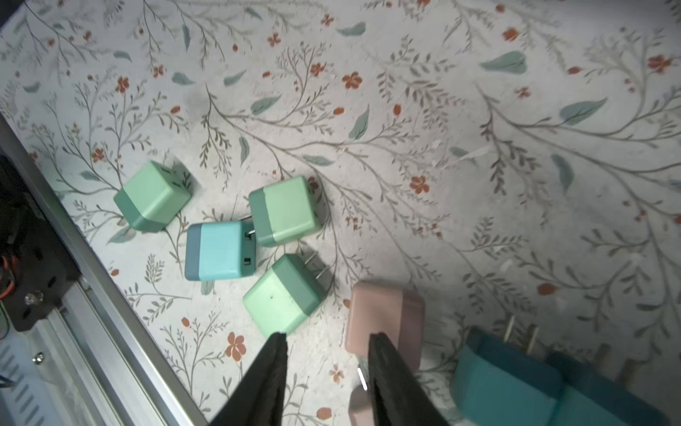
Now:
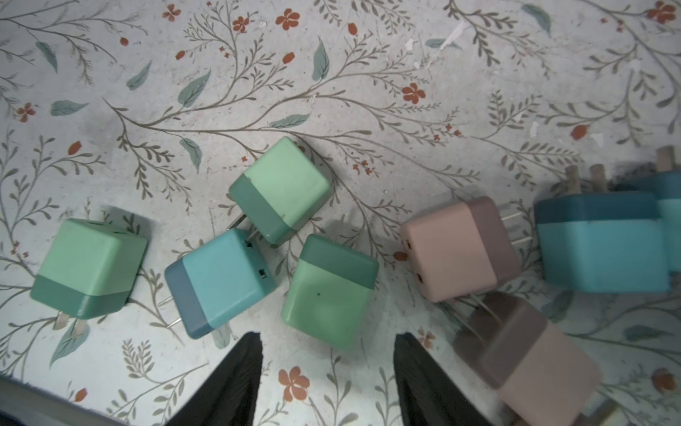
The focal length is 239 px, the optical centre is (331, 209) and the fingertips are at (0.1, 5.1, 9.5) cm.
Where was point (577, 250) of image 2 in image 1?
[469, 381]
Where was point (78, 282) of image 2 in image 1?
[140, 206]
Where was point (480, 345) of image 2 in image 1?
[364, 404]
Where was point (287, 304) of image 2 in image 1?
[250, 291]
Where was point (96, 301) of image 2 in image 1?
[145, 222]
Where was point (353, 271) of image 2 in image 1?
[299, 297]
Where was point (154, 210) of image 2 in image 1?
[203, 177]
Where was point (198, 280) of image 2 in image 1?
[205, 244]
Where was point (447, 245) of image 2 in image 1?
[373, 317]
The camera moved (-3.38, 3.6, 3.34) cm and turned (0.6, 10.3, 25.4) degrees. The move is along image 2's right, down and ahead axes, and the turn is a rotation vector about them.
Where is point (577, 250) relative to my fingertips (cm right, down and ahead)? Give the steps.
In image 1: (469, 381)
Lens distortion: small
Corrected for the turn = (469, 381) rotated by (-0.6, -10.3, -25.4) degrees = (471, 307)
Shift in x = 471 - 577 = -106 px
Pixels from centre = 471 - 331 = 140 px
Depth = (focal length * move right - pixels from centre * move ahead) / shift = (239 * (-3.38) - 140 * 3.34) / (-106) = (-807.82 - 467.6) / (-106) = -1275.42 / (-106) = 12.0 cm
Right of the camera ≈ 12.4 cm
Down from the camera ≈ 1.9 cm
From the fingertips = (right, down, depth) - fingertips = (12.4, 1.9, 12.0) - (0.1, 5.1, 9.5) = (12.3, -3.2, 2.5) cm
Would closing now pinch that exact spot? no
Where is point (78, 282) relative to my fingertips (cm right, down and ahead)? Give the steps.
In image 1: (140, 206)
Lens distortion: small, but non-square pixels can throw off triangulation
Depth ≈ 13.4 cm
Right of the camera ≈ -14.2 cm
Down from the camera ≈ 3.9 cm
From the fingertips = (right, down, depth) - fingertips = (-14.2, 3.9, 13.4) - (0.1, 5.1, 9.5) = (-14.3, -1.2, 3.9) cm
Would closing now pinch that exact spot? no
